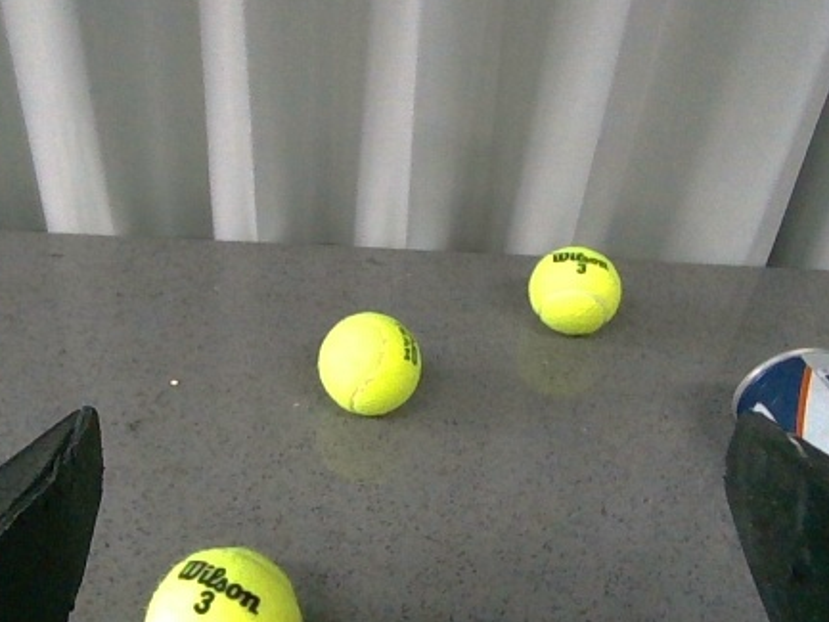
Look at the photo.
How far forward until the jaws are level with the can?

About 22.9cm.

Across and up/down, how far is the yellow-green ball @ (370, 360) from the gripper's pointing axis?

1.2cm to the right, 21.4cm down.

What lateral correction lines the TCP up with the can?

23.2cm to the right.

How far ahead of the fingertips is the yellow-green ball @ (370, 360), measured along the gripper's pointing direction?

About 31.4cm.

